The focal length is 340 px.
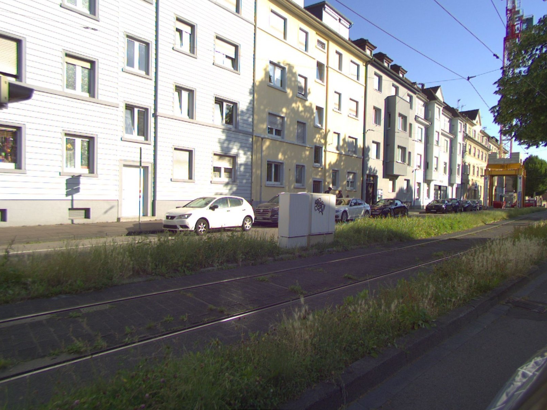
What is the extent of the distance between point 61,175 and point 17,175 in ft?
4.48

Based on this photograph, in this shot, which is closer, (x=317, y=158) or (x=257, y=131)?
(x=257, y=131)

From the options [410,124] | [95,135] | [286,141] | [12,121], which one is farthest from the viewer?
[410,124]

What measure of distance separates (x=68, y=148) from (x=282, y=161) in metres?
12.8

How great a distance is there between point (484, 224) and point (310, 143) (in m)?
11.8

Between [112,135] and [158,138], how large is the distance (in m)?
2.20

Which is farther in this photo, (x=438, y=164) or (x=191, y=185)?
(x=438, y=164)

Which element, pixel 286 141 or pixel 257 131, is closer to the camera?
pixel 257 131

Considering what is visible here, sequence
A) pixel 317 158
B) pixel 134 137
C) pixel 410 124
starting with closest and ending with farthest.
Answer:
pixel 134 137 → pixel 317 158 → pixel 410 124

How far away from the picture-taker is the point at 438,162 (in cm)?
4538

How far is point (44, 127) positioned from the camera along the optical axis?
39.1 feet

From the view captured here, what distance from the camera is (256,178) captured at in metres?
20.5

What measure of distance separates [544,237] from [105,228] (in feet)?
45.3

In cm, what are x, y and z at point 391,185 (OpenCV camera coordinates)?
(1240, -200, 3638)

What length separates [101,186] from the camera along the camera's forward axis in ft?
44.4

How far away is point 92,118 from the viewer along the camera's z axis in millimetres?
13184

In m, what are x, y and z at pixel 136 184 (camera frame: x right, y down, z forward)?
(-6.13, -0.88, 14.87)

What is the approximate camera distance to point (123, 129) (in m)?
14.3

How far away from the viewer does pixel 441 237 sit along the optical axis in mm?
13805

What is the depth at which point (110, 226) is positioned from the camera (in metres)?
12.6

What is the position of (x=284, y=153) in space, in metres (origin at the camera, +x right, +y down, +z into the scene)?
(0.70, -3.26, 22.45)

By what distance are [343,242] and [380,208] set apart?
15.8 meters

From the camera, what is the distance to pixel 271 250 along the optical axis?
792 centimetres
